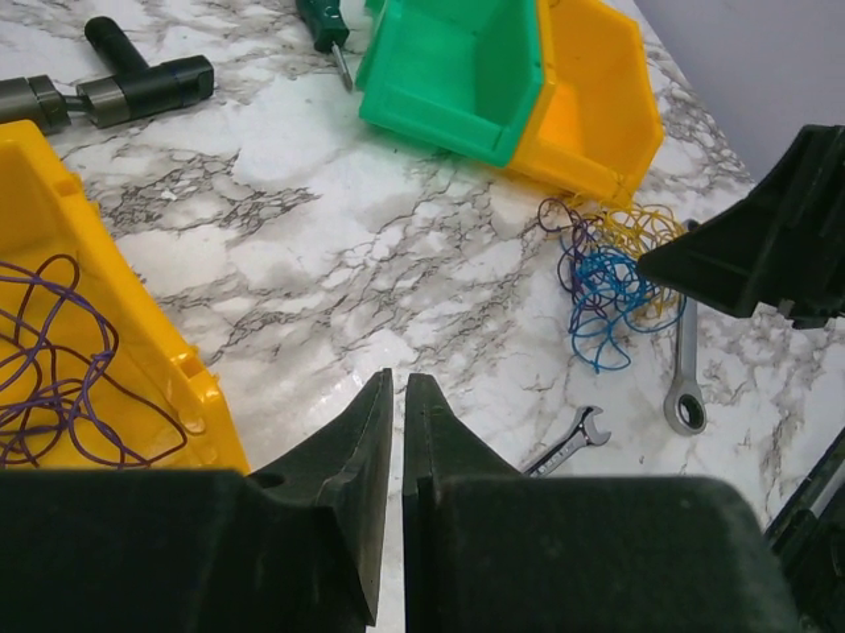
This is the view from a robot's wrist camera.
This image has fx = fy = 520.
tool tip to the small yellow bin at (28, 190) (m) ... 0.196
